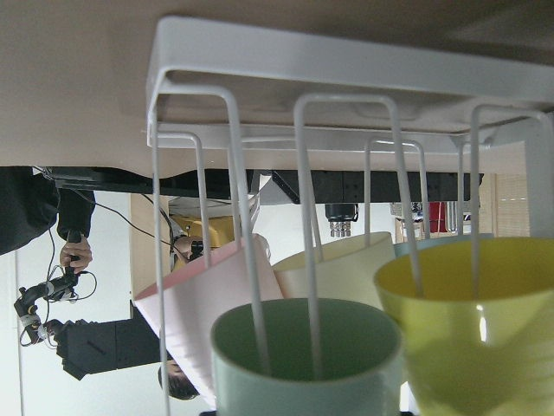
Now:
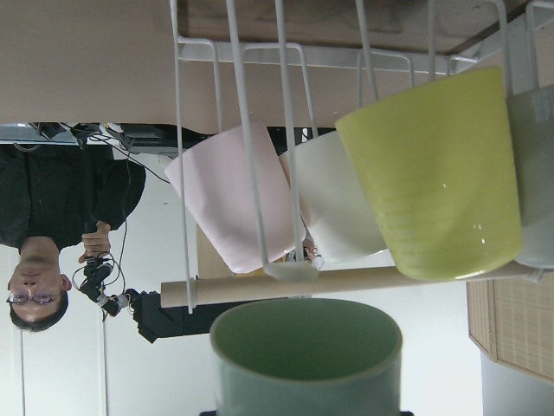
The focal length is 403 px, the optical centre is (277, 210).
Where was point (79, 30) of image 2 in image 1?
[3, 110]
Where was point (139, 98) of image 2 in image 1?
[78, 154]
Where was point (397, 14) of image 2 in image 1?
[424, 110]
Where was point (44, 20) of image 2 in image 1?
out of view
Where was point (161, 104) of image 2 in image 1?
[105, 157]
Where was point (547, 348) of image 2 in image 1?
hidden
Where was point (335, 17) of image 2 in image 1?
[352, 110]
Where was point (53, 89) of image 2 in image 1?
out of view
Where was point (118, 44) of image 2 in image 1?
[59, 121]
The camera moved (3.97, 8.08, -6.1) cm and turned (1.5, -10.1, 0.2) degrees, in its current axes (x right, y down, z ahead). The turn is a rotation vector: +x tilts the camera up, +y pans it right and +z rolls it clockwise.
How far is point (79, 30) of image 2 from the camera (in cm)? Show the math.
Same point in image 1: (3, 110)
Lens distortion: small
With the camera's turn undone = (3, 110) rotated by (-1.5, 10.1, -0.2) degrees = (98, 131)
Disparity in y = 131 - 30 = 101 px
Pixels from centre = 131 - 210 = -79 px
Depth = (focal length × move down - pixels from centre × move ahead) / disparity = (403 × 8.08 - (-79) × (-6.1)) / 101 = (3256.24 - 481.9) / 101 = 2774.34 / 101 = 27.5 cm
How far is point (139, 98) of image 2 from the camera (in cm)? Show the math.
Same point in image 1: (78, 154)
Lens distortion: small
With the camera's turn undone = (78, 154) rotated by (-1.5, 10.1, -0.2) degrees = (160, 169)
Disparity in y = 169 - 98 = 71 px
Pixels from centre = 169 - 210 = -41 px
Depth = (focal length × move down - pixels from centre × move ahead) / disparity = (403 × 8.08 - (-41) × (-6.1)) / 71 = (3256.24 - 250.1) / 71 = 3006.14 / 71 = 42.3 cm
